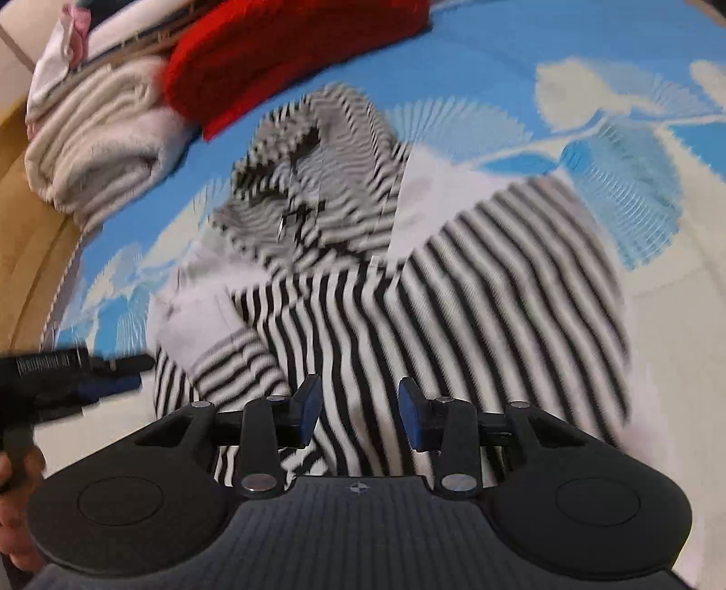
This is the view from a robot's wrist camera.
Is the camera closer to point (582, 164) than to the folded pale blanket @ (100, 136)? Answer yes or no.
yes
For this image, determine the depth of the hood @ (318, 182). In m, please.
From the lens, the hood @ (318, 182) is about 0.348 m away.
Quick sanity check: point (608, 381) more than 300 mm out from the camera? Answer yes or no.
no
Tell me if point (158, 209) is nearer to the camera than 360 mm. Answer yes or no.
no
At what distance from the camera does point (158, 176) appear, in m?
From the viewpoint of this photo, point (158, 176) is 0.652 m away.
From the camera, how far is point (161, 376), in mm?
The z-distance from the camera to point (161, 376) is 316 mm.
